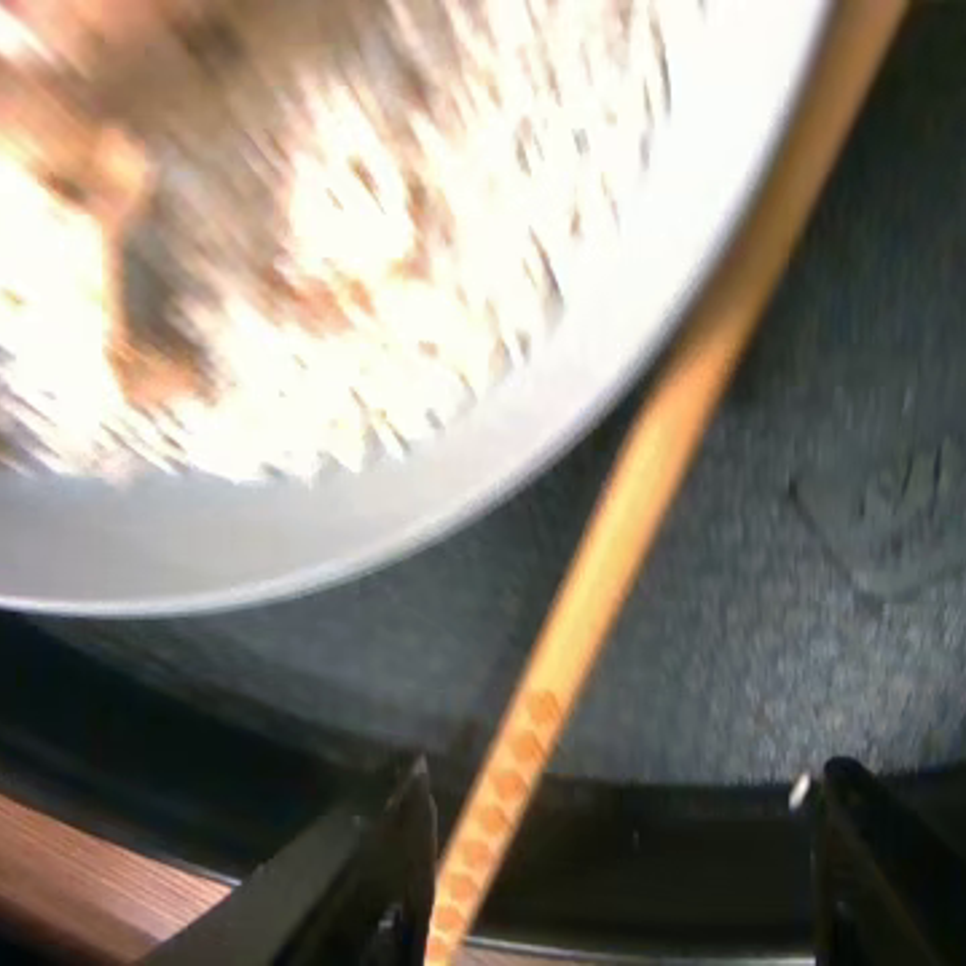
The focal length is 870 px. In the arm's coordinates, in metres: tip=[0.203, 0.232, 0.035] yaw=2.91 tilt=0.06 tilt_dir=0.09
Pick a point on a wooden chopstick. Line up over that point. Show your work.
Wooden chopstick: pixel (661, 444)
Spot straight below the gripper: (625, 587)
Error right in the picture ≈ 0.006 m
Error up in the picture ≈ 0.028 m
Picture right, in the arm's axes = (cos(yaw), sin(yaw)) = (cos(2.91), sin(2.91)) = (-0.973, 0.230)
Picture up, in the arm's axes = (-sin(yaw), cos(yaw)) = (-0.230, -0.973)
Move = error right × picture right + error up × picture up = 0.006 × (-0.973, 0.230) + 0.028 × (-0.230, -0.973) = (-0.012, -0.026) m
Goal = tip + move = (0.203, 0.232) + (-0.012, -0.026) = (0.191, 0.206) m
Distance to move = √((-0.012)² + (-0.026)²) = 0.029 m
Lined up already (within 0.02 m)? 0.029 ≥ 0.02, so no
